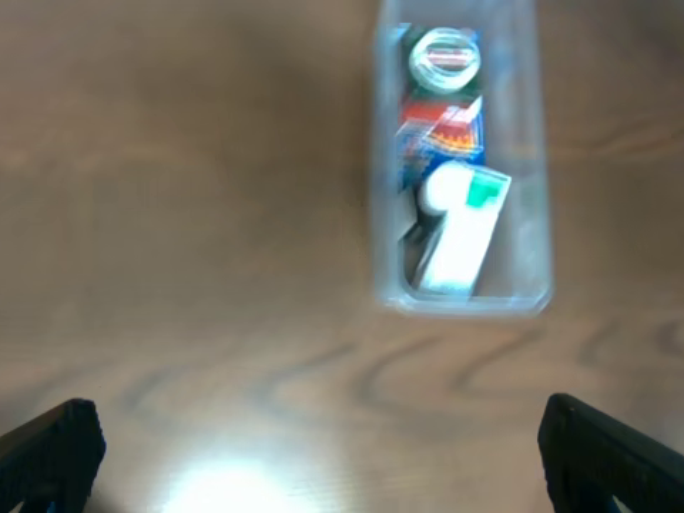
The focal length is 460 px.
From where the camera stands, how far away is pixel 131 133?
42.9 centimetres

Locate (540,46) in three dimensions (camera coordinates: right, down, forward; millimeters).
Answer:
(226, -240, 543)

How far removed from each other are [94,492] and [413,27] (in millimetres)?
520

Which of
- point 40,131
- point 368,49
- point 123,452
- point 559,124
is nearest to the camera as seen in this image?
point 123,452

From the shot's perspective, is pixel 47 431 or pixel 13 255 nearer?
pixel 47 431

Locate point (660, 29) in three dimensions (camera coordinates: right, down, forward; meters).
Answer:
(0.383, -0.274, 0.583)

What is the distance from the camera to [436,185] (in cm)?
38.1

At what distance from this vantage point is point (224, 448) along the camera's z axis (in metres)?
0.398

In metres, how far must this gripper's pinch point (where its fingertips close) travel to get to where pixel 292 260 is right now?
0.349

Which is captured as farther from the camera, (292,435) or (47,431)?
(292,435)

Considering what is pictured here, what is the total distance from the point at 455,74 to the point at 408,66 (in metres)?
0.041

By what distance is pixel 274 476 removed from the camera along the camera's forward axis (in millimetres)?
403

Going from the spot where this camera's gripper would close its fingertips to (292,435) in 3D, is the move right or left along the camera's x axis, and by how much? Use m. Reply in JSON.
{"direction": "left", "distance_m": 0.037}

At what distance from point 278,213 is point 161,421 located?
21.5 centimetres

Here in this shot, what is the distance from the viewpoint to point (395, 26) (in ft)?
1.554

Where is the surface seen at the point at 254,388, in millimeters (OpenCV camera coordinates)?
(-80, 119, 412)

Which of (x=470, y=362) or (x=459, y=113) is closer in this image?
(x=459, y=113)

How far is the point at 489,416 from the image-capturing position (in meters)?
0.454

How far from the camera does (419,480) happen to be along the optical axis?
1.408 ft

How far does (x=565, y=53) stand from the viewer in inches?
21.58

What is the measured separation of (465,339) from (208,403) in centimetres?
25.0

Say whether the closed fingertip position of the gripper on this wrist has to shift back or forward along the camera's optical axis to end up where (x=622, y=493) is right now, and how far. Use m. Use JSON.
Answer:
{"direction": "back", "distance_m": 0.020}

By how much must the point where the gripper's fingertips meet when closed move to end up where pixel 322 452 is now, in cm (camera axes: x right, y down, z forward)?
(-1.0, 14.2, 32.1)

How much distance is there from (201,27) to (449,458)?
48.8cm

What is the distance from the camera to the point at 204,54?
1.503ft

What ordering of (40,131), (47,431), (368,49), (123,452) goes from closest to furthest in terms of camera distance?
(47,431), (123,452), (40,131), (368,49)

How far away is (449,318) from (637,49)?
0.407 m
